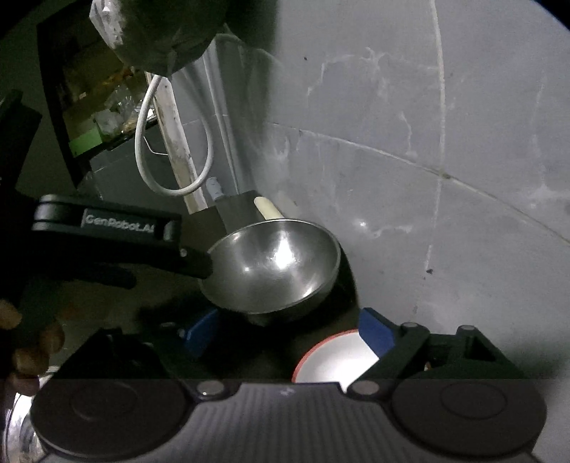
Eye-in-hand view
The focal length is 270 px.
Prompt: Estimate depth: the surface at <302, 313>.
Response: It's roughly 191 millimetres from the lens.

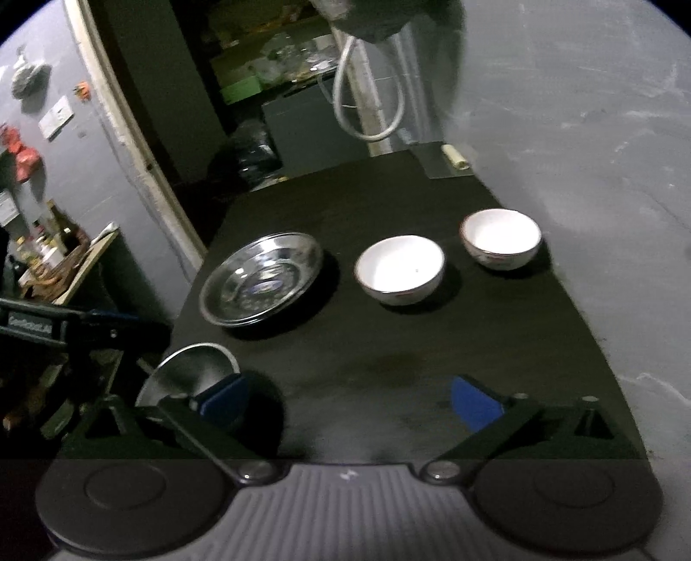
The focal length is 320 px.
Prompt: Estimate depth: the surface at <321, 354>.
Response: It's roughly 302 millimetres from the lens.

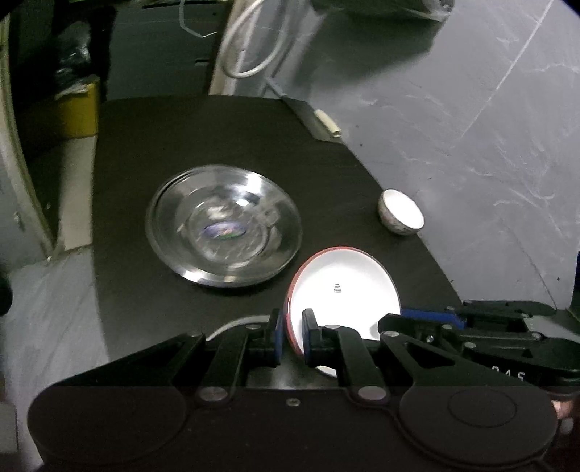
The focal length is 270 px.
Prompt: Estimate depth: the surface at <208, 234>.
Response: It's roughly 283 millimetres from the lens.

